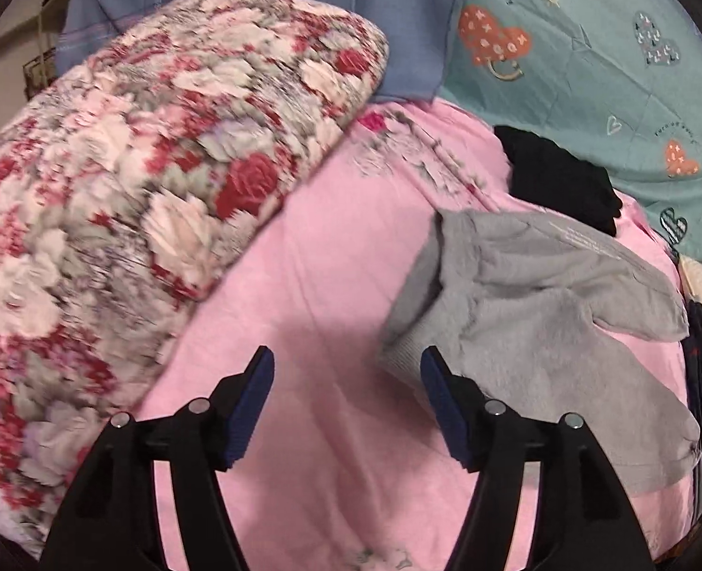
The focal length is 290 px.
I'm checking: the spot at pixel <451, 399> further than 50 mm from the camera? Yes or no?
Yes
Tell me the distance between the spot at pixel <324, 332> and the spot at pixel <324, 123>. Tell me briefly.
Around 242 mm, point to point.
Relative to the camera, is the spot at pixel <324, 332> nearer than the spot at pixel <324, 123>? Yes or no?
Yes
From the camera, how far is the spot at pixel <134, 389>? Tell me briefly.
That's 149 mm.
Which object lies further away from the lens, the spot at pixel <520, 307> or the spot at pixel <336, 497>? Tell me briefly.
The spot at pixel <520, 307> is the more distant one.
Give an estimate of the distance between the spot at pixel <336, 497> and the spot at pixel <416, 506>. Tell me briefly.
The distance is about 56 mm.
